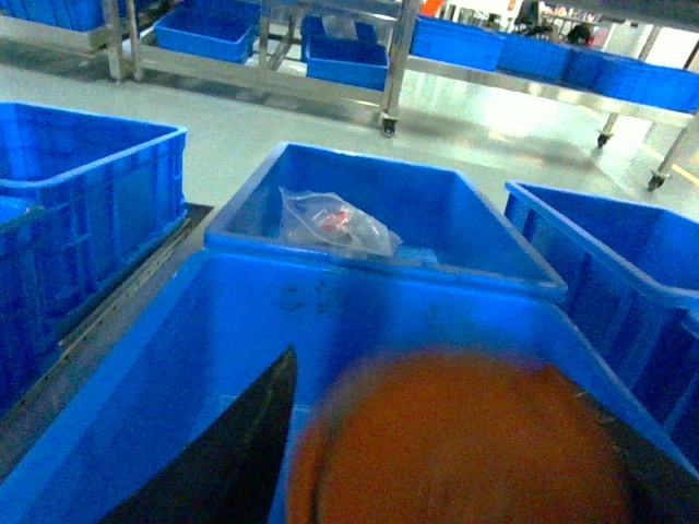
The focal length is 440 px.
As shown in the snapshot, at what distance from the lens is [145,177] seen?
65.9cm

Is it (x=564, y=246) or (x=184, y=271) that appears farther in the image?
(x=564, y=246)

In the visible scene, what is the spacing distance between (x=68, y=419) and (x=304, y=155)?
677 mm

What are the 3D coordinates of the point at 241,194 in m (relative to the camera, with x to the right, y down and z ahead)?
(-0.134, -0.089, 0.511)

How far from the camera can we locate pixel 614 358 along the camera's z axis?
50.8 cm

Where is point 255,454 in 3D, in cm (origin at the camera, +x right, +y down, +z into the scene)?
(-1.7, 3.0, 7.2)

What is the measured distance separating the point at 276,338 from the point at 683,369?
1.336ft

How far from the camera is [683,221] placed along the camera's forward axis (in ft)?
2.725

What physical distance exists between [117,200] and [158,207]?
143 mm

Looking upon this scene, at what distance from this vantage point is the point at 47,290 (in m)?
0.461

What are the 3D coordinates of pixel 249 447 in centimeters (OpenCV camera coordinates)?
(-1.7, 2.8, 7.0)

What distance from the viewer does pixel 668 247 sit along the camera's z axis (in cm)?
84.8

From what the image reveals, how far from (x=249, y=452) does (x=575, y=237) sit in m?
0.616

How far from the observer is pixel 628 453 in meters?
0.071

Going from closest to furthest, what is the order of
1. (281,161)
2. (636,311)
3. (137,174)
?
(636,311) → (137,174) → (281,161)

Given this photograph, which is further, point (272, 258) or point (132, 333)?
point (272, 258)

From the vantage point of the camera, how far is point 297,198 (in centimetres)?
66.8

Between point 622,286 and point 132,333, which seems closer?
point 132,333

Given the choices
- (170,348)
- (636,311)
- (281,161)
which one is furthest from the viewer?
(281,161)

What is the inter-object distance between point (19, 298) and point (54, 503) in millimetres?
284

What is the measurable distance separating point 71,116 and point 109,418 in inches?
30.60

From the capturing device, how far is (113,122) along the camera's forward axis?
2.588ft

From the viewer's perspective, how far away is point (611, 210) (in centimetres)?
87.4
